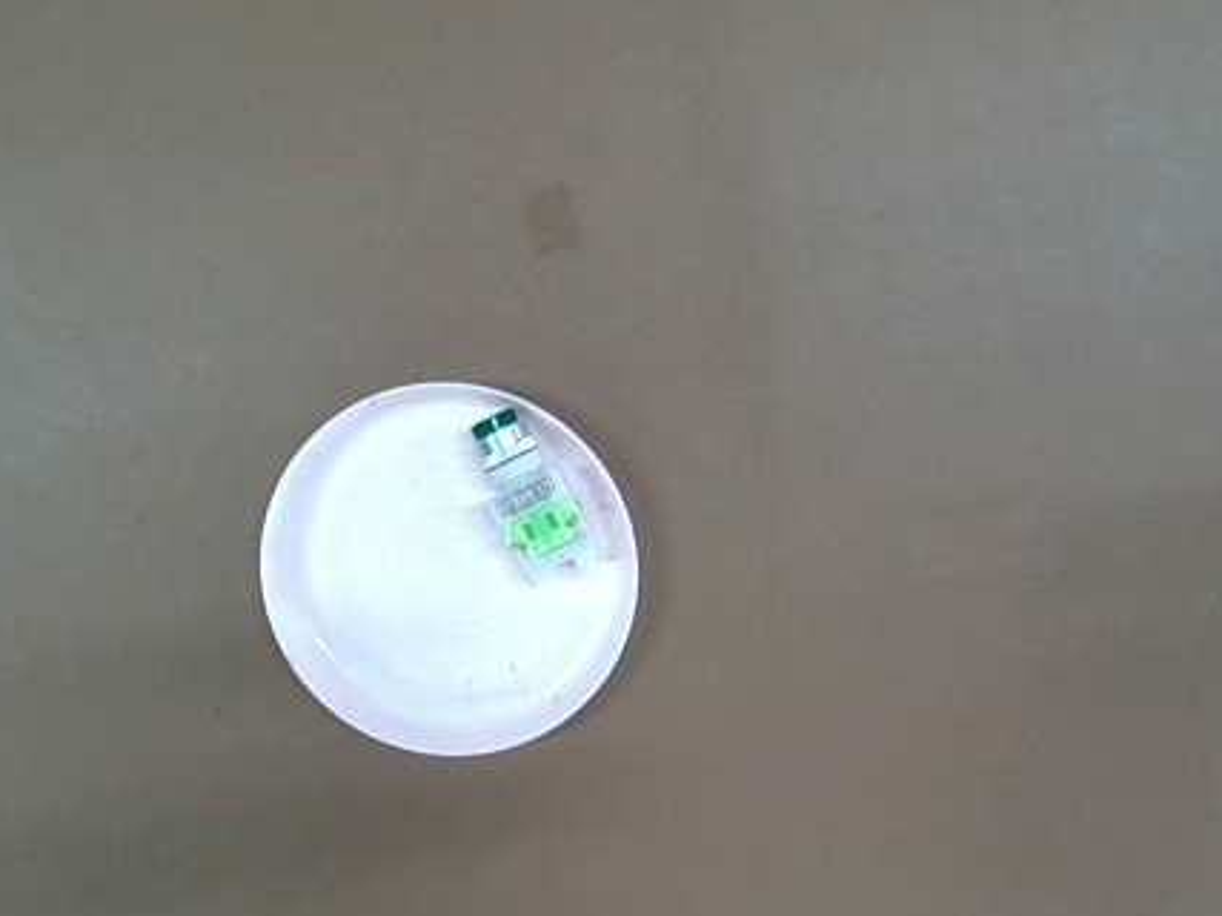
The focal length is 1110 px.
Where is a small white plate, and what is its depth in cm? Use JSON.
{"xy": [410, 619], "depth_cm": 56.2}
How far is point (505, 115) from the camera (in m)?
0.523
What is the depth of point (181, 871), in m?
0.587
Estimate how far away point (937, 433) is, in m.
0.547
